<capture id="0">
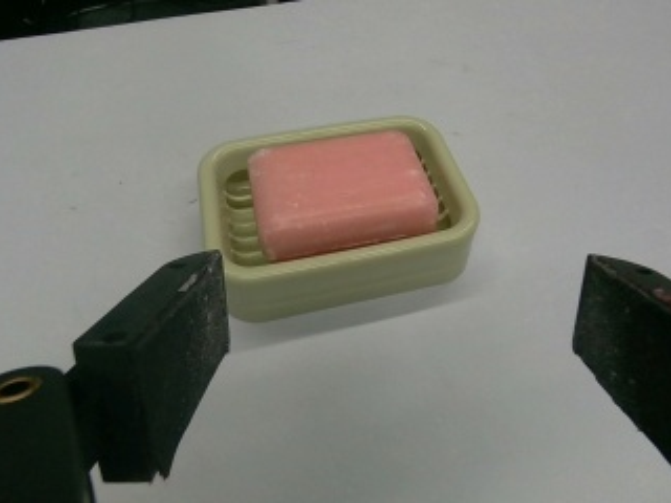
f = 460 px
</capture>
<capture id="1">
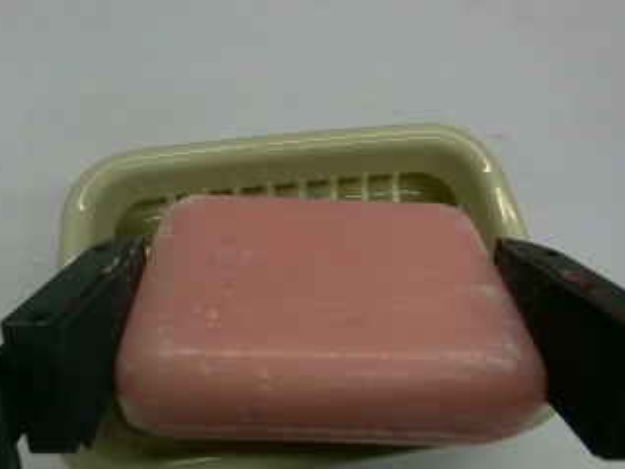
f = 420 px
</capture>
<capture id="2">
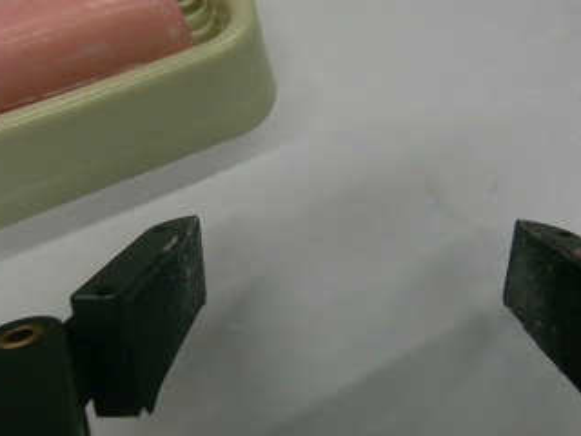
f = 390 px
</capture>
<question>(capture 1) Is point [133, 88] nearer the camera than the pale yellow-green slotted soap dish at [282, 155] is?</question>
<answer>No.</answer>
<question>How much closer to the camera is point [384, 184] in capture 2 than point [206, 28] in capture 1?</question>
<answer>2.2 in.</answer>
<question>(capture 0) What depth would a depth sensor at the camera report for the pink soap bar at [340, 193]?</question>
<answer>7.5 in.</answer>
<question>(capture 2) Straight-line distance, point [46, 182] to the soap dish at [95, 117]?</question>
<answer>1.1 in.</answer>
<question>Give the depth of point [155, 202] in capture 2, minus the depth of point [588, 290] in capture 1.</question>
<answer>2.1 in.</answer>
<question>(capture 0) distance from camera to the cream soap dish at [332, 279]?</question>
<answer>7.7 in.</answer>
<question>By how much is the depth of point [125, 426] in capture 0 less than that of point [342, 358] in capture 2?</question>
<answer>1.4 in.</answer>
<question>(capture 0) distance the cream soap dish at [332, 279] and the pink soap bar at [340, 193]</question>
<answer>1.4 in.</answer>
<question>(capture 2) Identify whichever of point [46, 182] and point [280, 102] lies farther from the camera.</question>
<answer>Point [280, 102].</answer>
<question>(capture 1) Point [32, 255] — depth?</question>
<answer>5.1 in.</answer>
